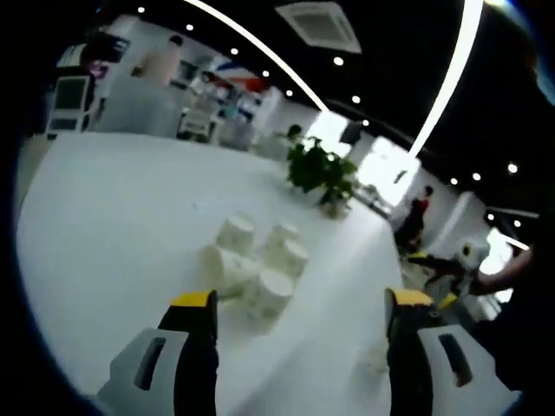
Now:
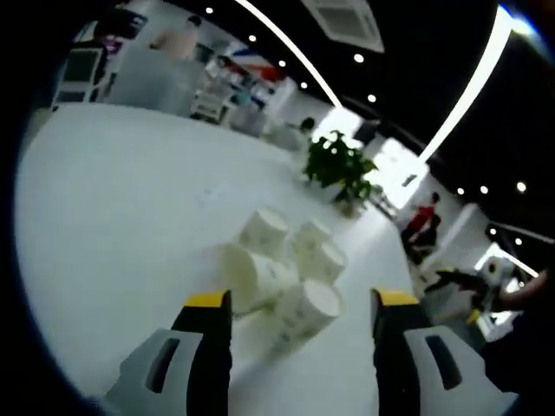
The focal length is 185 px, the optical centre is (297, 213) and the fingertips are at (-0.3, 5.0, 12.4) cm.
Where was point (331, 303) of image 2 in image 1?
[285, 286]
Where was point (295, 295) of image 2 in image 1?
[256, 281]
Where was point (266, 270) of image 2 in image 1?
[232, 262]
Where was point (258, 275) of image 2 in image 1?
[224, 266]
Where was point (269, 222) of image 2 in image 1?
[238, 225]
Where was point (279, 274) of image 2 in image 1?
[244, 265]
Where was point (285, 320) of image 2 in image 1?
[248, 301]
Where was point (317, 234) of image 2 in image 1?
[284, 233]
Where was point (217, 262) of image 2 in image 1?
[198, 262]
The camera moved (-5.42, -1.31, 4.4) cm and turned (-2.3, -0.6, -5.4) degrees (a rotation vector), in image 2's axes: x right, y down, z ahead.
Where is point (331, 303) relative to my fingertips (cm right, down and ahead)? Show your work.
In image 1: (285, 286)
Lens distortion: too large to triangulate
Estimated depth: about 17.2 cm
Right of the camera: about 3.5 cm
Down from the camera: about 9.3 cm
Offset = (right, down, depth) - fingertips = (3.5, 9.3, 17.2) - (-0.3, 5.0, 12.4) = (3.8, 4.3, 4.8) cm
Would closing now pinch that exact spot? no
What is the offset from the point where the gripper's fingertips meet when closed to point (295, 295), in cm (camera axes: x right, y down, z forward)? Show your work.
In image 1: (256, 281)
Lens distortion: too large to triangulate
Estimated depth: about 16.7 cm
Right of the camera: about -0.2 cm
Down from the camera: about 7.9 cm
Offset = (right, down, depth) - fingertips = (-0.2, 7.9, 16.7) - (-0.3, 5.0, 12.4) = (0.1, 2.9, 4.3) cm
Would closing now pinch that exact spot? no
